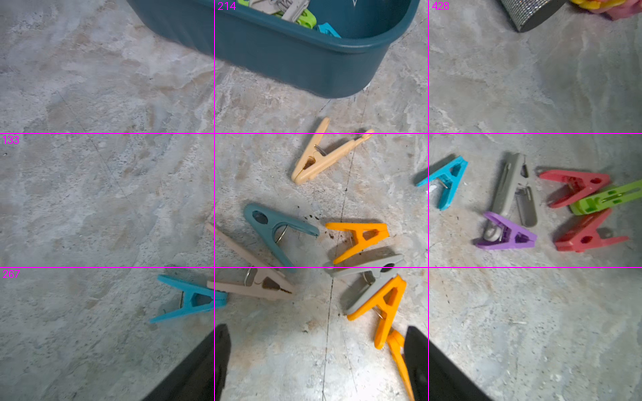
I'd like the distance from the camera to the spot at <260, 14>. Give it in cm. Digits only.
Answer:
14.0
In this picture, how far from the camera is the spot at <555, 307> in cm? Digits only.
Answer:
17.7
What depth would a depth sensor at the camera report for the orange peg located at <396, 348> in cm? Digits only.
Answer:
15.6
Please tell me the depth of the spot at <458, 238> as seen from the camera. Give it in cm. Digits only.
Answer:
18.4
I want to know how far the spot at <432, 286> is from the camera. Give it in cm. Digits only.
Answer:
17.4
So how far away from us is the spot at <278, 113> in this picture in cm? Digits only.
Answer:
19.6
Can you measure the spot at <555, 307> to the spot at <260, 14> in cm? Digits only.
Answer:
29.5
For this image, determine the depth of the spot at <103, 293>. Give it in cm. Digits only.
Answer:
15.6
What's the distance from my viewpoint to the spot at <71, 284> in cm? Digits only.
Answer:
15.6
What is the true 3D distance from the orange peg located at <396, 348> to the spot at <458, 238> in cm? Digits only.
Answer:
9.5
